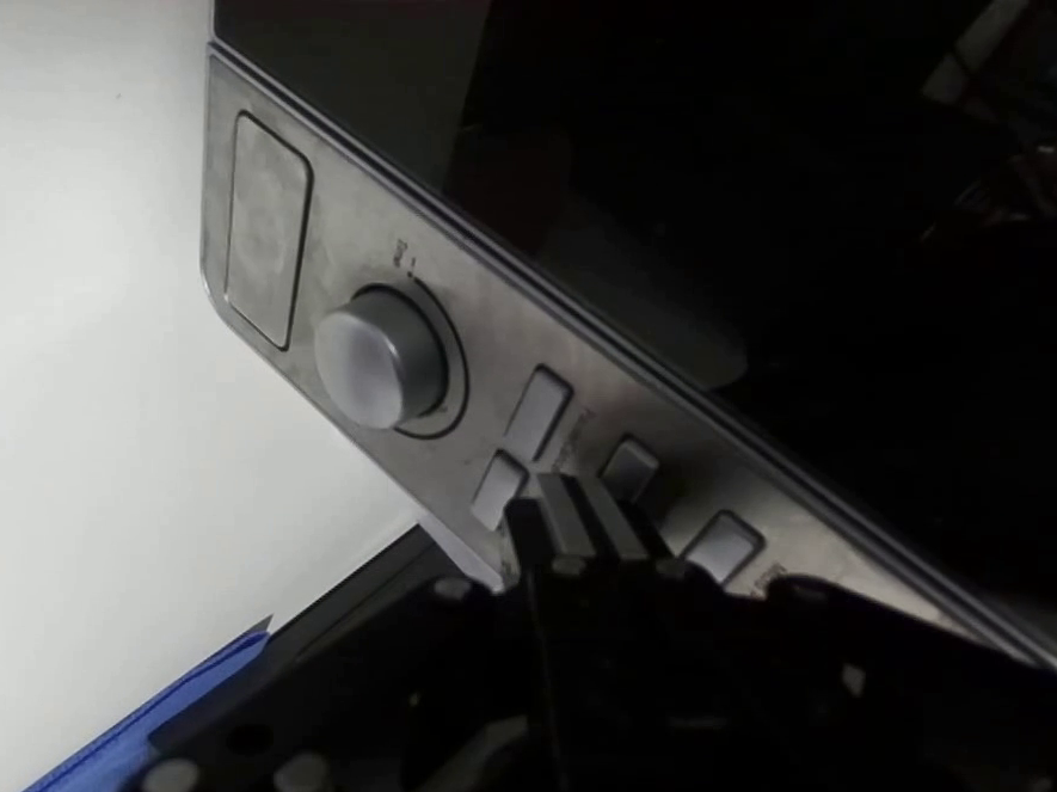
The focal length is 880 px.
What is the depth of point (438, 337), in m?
0.193
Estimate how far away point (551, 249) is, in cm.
16.1
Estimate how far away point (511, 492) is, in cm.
19.8
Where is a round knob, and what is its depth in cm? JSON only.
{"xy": [378, 358], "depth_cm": 19.5}
